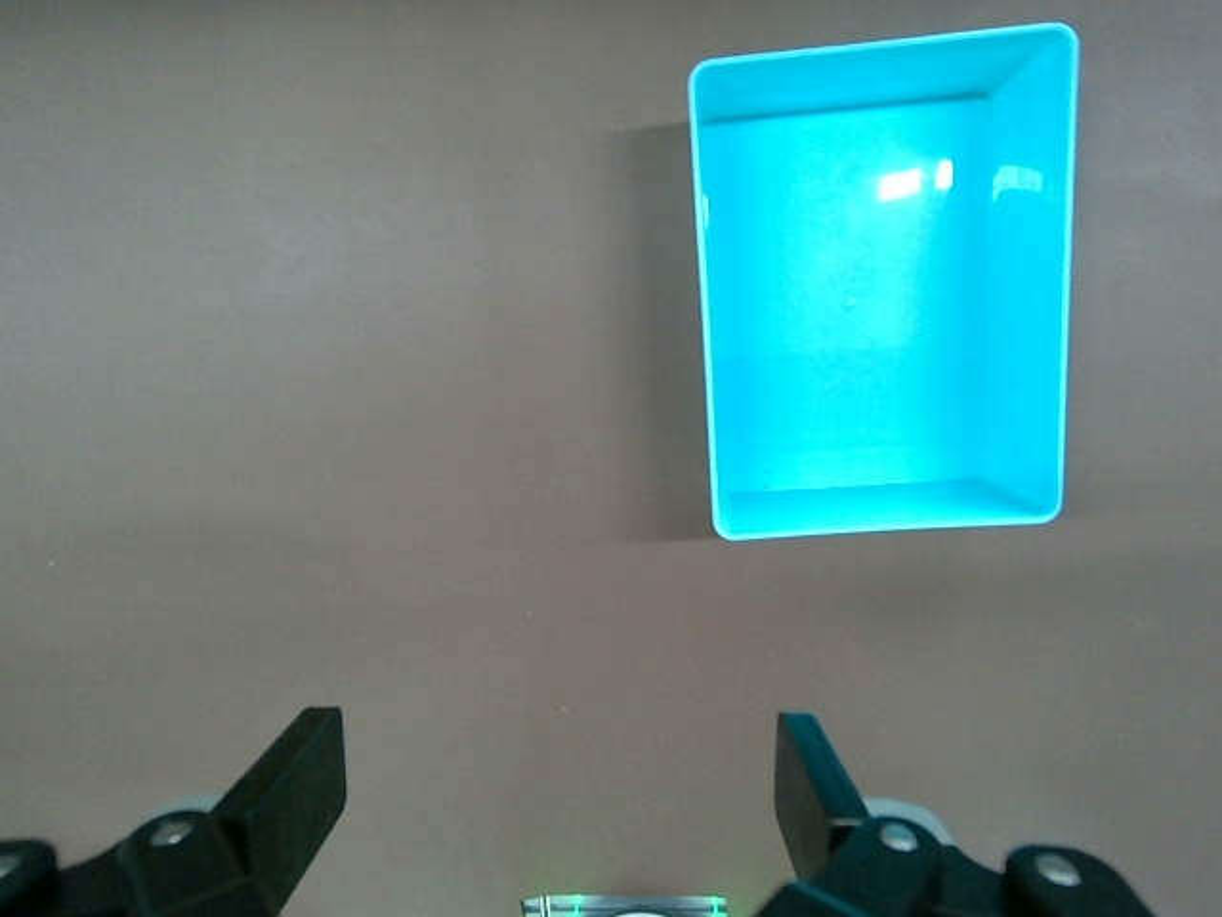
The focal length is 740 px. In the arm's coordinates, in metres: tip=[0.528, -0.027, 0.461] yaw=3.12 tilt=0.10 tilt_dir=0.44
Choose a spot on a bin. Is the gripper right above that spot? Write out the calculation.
Bin: pixel (888, 514)
Going straight down, the gripper lands at: (645, 444)
Gap right in the image ≈ 0.178 m
Gap up in the image ≈ -0.039 m
Image right, in the arm's axes = (cos(yaw), sin(yaw)) = (cos(3.12), sin(3.12)) = (-1.000, 0.022)
Image up, in the arm's axes = (-sin(yaw), cos(yaw)) = (-0.022, -1.000)
Move = gap right × image right + gap up × image up = 0.178 × (-1.000, 0.022) + (-0.039) × (-0.022, -1.000) = (-0.177, 0.043) m
Goal = tip + move = (0.528, -0.027) + (-0.177, 0.043) = (0.351, 0.016) m
Distance to move = √((-0.177)² + 0.043²) = 0.182 m
Lined up (within 0.02 m)? 0.182 ≥ 0.02, so no
